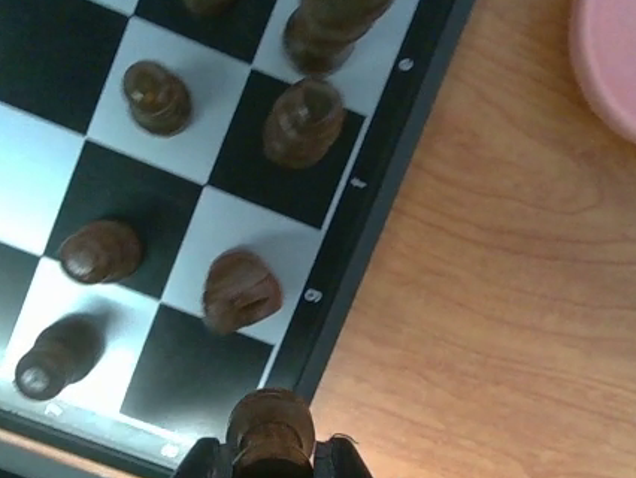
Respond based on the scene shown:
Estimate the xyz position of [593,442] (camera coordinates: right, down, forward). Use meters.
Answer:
(0.085, 0.063, 0.185)

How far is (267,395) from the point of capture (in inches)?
4.53

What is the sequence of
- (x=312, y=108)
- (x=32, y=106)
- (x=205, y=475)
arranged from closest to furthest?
(x=205, y=475) → (x=312, y=108) → (x=32, y=106)

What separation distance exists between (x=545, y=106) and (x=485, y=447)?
10.3 cm

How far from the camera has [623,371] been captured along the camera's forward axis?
0.609 feet

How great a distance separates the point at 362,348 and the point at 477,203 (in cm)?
5.4

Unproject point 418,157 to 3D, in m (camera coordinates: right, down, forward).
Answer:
(0.029, -0.023, 0.172)

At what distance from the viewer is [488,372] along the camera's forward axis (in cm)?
17.9

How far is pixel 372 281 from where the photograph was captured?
6.77 inches

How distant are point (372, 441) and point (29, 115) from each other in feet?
0.428

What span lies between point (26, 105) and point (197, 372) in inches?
3.12

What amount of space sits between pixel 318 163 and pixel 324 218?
0.014 m

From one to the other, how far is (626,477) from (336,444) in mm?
145

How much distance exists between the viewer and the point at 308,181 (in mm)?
151

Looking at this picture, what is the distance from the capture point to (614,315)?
0.184 meters

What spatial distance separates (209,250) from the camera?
0.148 metres

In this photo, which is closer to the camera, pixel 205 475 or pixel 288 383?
pixel 205 475

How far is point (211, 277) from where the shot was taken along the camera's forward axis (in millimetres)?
136

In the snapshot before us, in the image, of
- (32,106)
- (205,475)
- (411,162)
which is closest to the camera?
(205,475)

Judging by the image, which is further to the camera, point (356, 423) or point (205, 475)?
point (356, 423)

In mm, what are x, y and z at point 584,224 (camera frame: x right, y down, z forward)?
(79, -4, 181)

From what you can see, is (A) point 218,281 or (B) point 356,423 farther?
(B) point 356,423

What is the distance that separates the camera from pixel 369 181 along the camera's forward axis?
154mm
